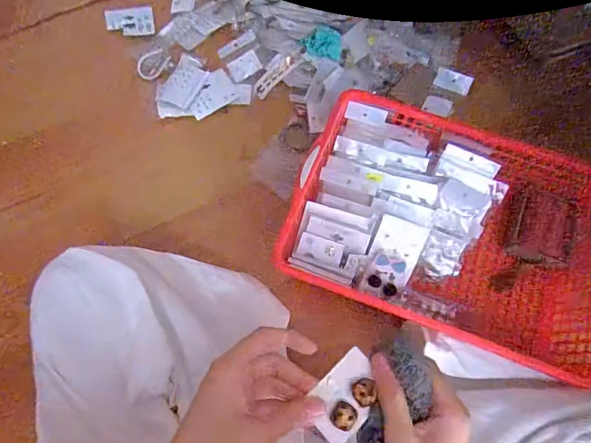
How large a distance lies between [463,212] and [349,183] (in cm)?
16.6

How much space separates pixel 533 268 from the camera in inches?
22.82

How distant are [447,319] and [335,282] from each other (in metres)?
0.159

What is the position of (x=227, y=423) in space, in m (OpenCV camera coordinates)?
(-0.048, 0.144, 0.288)

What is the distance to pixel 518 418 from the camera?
17.03 inches

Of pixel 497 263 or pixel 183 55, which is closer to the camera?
pixel 497 263

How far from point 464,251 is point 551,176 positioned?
0.516 feet

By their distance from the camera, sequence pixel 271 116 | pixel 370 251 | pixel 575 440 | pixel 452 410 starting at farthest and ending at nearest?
pixel 271 116
pixel 370 251
pixel 575 440
pixel 452 410

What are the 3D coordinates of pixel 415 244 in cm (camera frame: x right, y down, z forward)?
(16.0, 3.1, 54.8)

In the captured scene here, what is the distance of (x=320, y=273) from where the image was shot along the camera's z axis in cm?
54.3

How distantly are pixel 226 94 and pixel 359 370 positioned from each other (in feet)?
1.700

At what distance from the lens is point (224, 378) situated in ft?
0.976

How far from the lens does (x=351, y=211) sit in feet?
1.829

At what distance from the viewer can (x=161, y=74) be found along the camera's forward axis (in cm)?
69.3

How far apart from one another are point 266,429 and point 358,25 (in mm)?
636

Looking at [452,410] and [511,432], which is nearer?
[452,410]

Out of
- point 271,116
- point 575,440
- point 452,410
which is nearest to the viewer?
point 452,410

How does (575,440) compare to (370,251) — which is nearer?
(575,440)

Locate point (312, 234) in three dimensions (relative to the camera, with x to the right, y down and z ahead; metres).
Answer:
(0.023, 0.017, 0.550)

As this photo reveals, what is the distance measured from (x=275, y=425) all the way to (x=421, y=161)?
1.433ft

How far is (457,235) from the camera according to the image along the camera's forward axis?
0.584m

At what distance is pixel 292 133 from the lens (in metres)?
0.664

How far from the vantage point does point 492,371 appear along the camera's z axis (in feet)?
1.610
